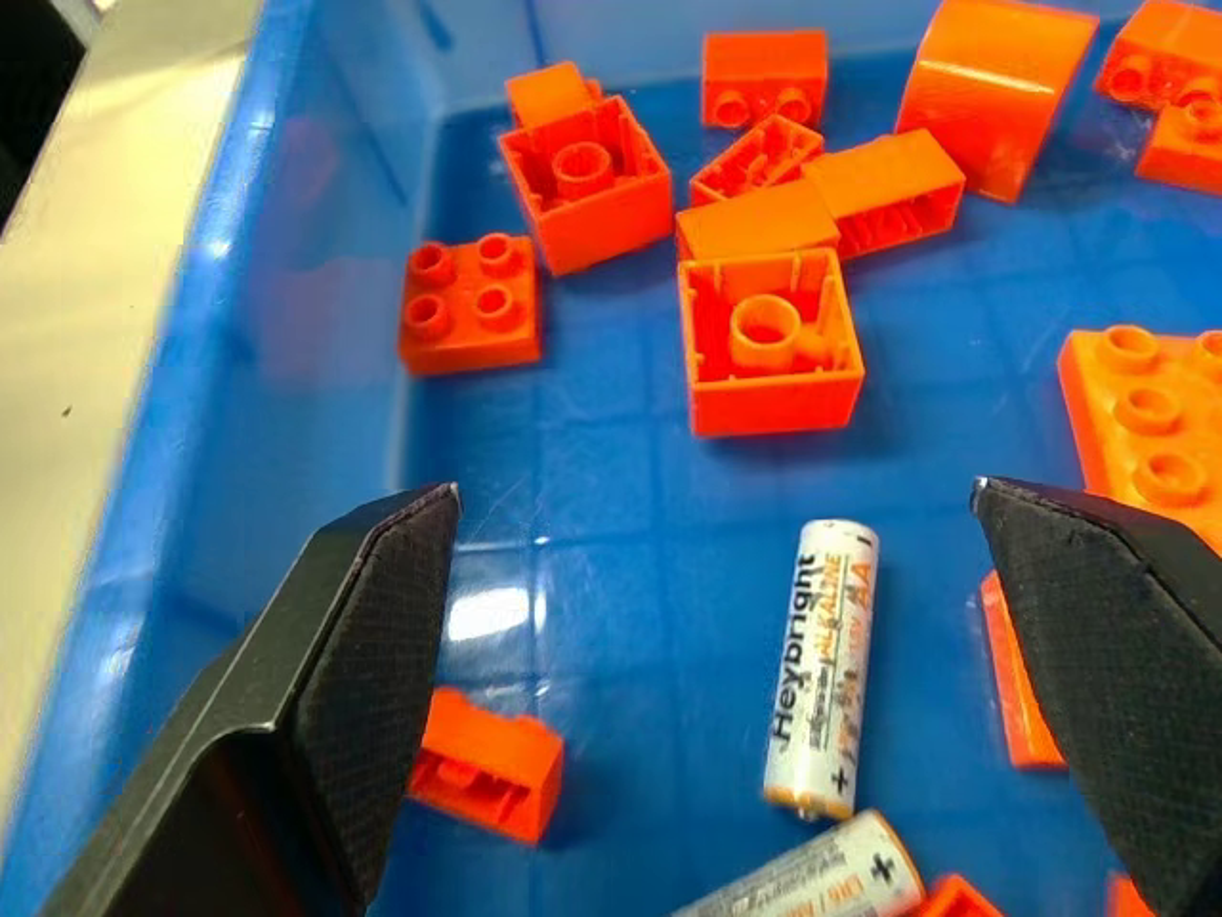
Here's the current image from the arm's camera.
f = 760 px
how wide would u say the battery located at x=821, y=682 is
1.3 cm
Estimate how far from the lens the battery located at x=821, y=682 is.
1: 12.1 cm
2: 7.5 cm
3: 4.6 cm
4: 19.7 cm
1
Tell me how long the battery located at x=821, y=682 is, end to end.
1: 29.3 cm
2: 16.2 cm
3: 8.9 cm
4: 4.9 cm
4
